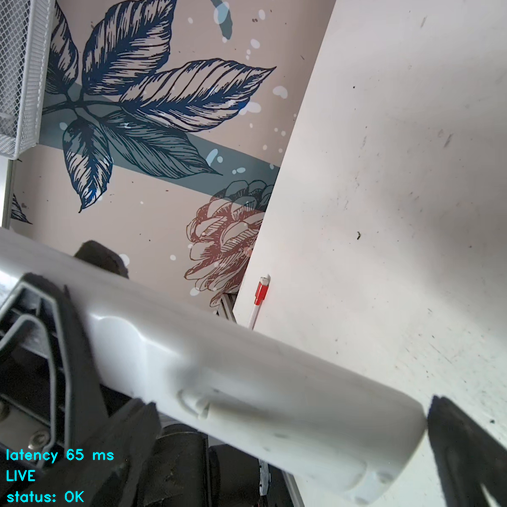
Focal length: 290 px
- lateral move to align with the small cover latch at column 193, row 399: 1.3 in to the left
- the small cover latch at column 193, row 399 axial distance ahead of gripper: 0.3 in
